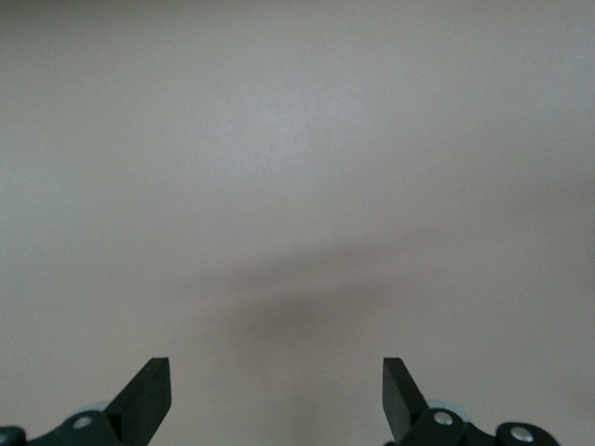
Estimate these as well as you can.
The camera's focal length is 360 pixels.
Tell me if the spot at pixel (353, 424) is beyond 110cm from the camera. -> No
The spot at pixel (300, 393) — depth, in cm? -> 58.7
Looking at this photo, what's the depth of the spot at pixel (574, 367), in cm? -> 58.2
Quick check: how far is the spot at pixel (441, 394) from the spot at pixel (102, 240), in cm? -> 59.5
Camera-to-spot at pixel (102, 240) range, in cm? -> 55.2
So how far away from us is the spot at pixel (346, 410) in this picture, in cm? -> 59.1
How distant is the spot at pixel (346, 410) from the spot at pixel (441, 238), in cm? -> 32.0
